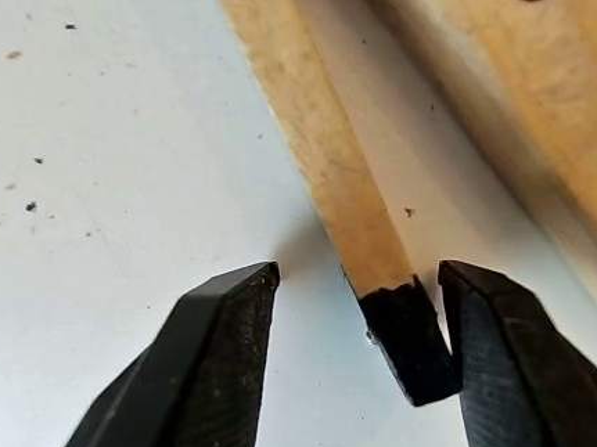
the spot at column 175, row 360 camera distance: 6 centimeters
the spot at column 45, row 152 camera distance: 11 centimeters
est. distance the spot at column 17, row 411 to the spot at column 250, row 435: 7 centimeters
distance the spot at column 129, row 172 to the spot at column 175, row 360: 6 centimeters
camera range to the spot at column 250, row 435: 8 centimeters
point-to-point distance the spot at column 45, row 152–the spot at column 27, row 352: 5 centimeters
